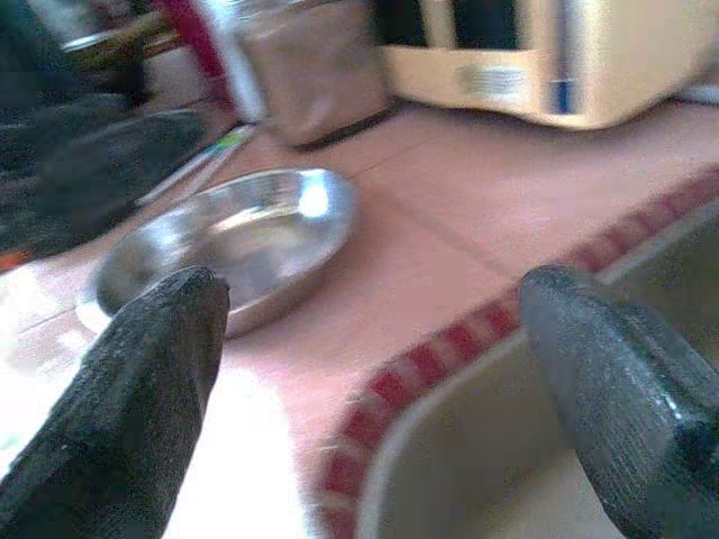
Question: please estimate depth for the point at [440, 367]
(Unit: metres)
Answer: about 0.19 m

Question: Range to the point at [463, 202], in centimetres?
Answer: about 29 cm

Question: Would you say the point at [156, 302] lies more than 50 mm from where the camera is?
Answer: yes

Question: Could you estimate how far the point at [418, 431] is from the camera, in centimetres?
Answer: about 18 cm

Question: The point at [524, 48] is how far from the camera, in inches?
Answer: about 11 in

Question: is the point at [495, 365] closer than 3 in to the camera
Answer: no

